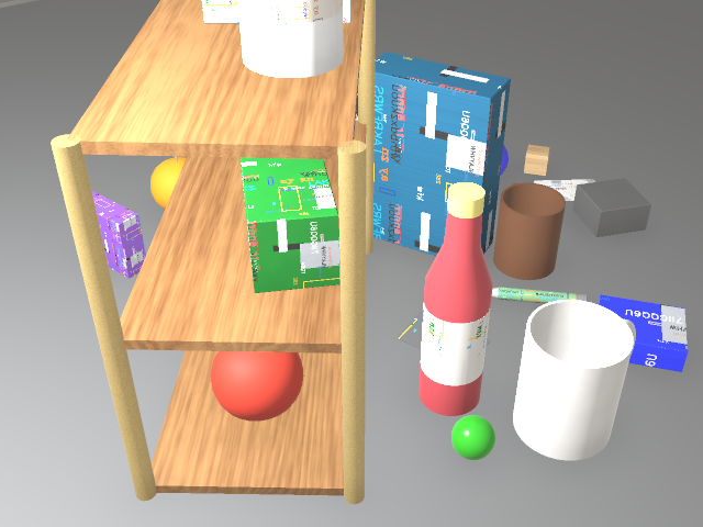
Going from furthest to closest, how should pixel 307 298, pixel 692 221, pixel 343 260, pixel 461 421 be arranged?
pixel 692 221 → pixel 461 421 → pixel 307 298 → pixel 343 260

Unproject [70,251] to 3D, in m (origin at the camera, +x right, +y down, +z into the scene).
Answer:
(-0.335, -0.014, 1.021)

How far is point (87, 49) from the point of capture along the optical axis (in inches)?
60.34

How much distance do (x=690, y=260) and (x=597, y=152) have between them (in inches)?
10.96

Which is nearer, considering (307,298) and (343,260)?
(343,260)

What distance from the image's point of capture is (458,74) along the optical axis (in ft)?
2.995

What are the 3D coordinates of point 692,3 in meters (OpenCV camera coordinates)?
(0.723, -0.551, 1.751)

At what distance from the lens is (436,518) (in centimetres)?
70.3

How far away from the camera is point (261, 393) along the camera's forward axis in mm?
737

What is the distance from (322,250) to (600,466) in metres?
0.324

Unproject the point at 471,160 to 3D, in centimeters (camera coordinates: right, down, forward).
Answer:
(13.1, -11.2, 91.3)

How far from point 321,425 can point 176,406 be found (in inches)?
5.48

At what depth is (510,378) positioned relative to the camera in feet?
2.750

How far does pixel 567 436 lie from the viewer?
2.406 ft

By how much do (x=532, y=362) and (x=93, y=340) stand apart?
1.500 feet

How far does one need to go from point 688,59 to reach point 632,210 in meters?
0.624

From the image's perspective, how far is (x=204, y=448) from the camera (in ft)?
2.483

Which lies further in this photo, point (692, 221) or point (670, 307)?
point (692, 221)

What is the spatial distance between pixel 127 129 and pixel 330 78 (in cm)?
15.1

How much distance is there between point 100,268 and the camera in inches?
22.92

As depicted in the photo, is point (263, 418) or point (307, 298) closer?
point (307, 298)

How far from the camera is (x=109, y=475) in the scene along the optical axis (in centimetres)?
74.5

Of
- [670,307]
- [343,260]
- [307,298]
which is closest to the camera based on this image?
[343,260]
